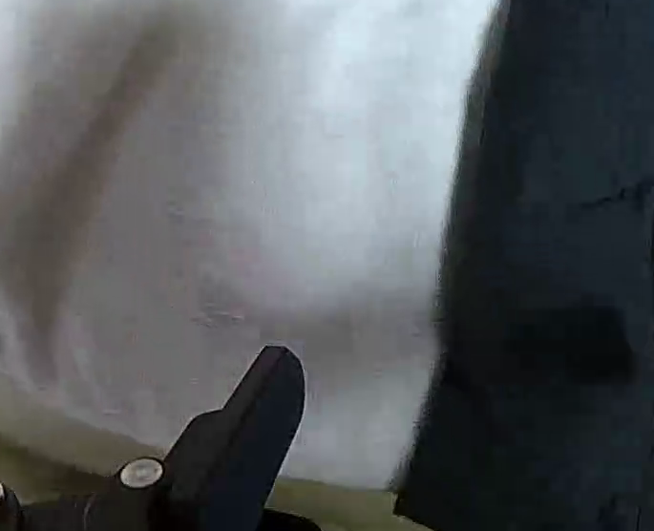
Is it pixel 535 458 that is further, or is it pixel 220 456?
pixel 535 458

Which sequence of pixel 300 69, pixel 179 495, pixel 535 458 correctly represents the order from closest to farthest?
1. pixel 179 495
2. pixel 535 458
3. pixel 300 69

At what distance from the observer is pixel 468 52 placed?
156mm

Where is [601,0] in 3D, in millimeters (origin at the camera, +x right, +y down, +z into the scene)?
(79, -79, 147)

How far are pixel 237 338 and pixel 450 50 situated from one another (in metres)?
0.10

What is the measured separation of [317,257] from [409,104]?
0.05 meters

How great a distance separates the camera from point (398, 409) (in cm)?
14.6

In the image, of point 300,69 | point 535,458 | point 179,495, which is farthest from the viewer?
point 300,69

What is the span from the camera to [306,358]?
0.15m

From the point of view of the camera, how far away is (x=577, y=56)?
0.15 meters

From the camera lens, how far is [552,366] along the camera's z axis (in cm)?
13.5

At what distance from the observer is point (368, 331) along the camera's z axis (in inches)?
5.82

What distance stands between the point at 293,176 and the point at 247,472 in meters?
0.08

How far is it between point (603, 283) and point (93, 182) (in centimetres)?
13.8

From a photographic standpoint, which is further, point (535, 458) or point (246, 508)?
point (535, 458)

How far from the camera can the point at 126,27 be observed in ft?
0.53

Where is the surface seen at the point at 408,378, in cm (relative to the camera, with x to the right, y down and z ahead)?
(2.0, 2.9, 14.7)

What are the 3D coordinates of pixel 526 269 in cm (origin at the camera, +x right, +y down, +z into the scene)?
(4.9, 0.1, 14.0)

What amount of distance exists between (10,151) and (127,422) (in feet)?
0.27

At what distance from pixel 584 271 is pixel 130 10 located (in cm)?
15.1

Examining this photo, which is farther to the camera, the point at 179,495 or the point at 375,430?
the point at 375,430

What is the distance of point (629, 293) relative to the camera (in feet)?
0.44

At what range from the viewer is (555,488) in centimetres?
13.0
